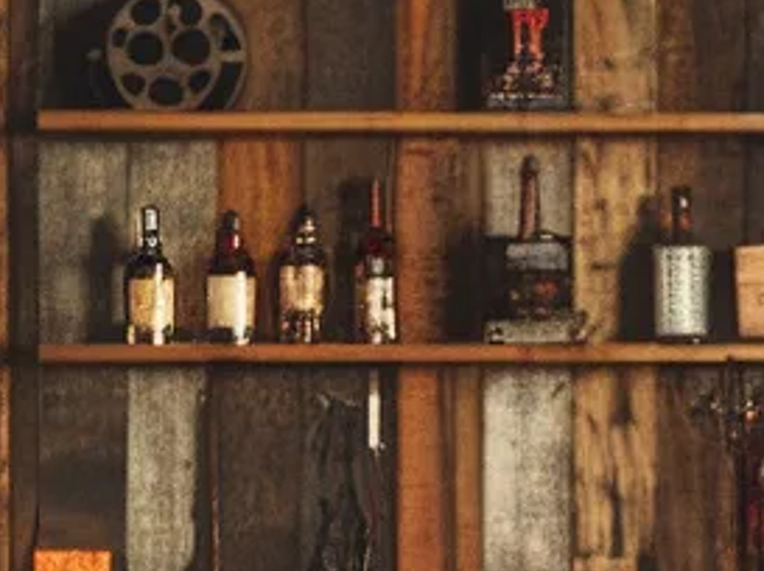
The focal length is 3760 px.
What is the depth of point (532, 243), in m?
6.56
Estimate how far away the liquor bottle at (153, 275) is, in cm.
657.0
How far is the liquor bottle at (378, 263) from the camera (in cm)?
658.2
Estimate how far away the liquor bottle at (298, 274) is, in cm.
658.2
